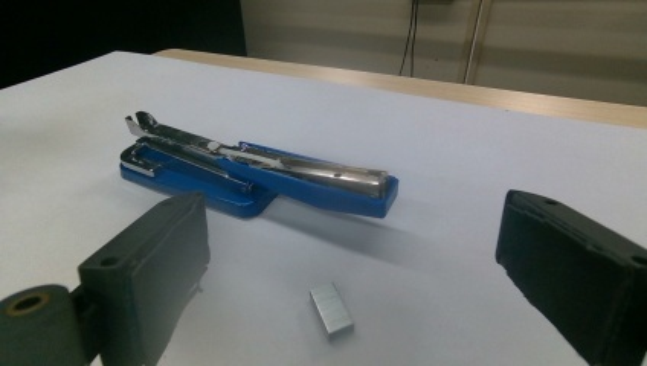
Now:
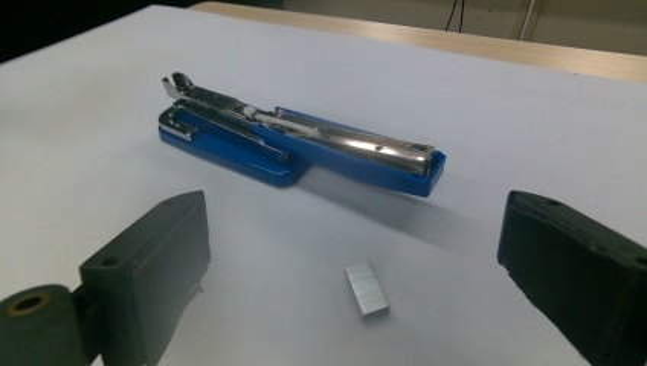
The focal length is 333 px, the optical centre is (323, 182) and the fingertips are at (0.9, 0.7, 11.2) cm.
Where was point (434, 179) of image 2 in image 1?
[389, 200]
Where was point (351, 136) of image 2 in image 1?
[312, 166]
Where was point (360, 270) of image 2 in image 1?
[325, 291]
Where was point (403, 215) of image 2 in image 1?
[364, 239]
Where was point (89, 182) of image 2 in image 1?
[41, 221]
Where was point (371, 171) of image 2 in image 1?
[331, 197]
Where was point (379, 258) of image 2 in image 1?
[341, 279]
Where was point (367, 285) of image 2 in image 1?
[331, 304]
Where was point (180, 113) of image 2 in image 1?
[143, 150]
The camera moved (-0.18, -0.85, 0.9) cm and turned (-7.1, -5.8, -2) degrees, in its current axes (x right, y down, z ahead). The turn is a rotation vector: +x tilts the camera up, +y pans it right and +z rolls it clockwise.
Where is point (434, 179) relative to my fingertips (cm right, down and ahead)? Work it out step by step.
Same point in image 1: (389, 200)
Lens distortion: small
Without the rotation = (389, 200) rotated by (7.1, 5.8, 2) degrees = (425, 162)
Parallax in y = 162 − 179 = -17 px
Pixels from centre = 162 − 182 = -20 px
Depth = (focal length × move down − pixels from centre × move ahead) / parallax = (333 × (-0.85) − (-20) × 0.9) / (-17) = (-283.05 − (-18)) / (-17) = -265.05 / (-17) = 15.6 cm
Right of the camera = (x − centre x) × depth / focal length = (434 − 323) × 15.6 / 333 = 5.2 cm
Down from the camera = (y − centre y) × depth / focal length = (179 − 182) × 15.6 / 333 = -0.1 cm
From the fingertips = (right, down, depth) − fingertips = (5.2, -0.1, 15.6) − (0.9, 0.7, 11.2) = (4.3, -0.8, 4.4) cm
Is that point where the fingertips would close? no
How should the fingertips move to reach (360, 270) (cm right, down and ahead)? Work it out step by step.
Same point in image 1: (325, 291)
Lens distortion: small
Without the rotation = (325, 291) rotated by (7.1, 5.8, 2) degrees = (355, 248)
Parallax in y = 248 − 270 = -22 px
Pixels from centre = 248 − 182 = 66 px
Depth = (focal length × move down − pixels from centre × move ahead) / parallax = (333 × (-0.85) − 66 × 0.9) / (-22) = (-283.05 − 59.4) / (-22) = -342.45 / (-22) = 15.6 cm
Right of the camera = (x − centre x) × depth / focal length = (360 − 323) × 15.6 / 333 = 1.7 cm
Down from the camera = (y − centre y) × depth / focal length = (270 − 182) × 15.6 / 333 = 4.1 cm
From the fingertips = (right, down, depth) − fingertips = (1.7, 4.1, 15.6) − (0.9, 0.7, 11.2) = (0.8, 3.4, 4.4) cm
Is that point where the fingertips would close? no
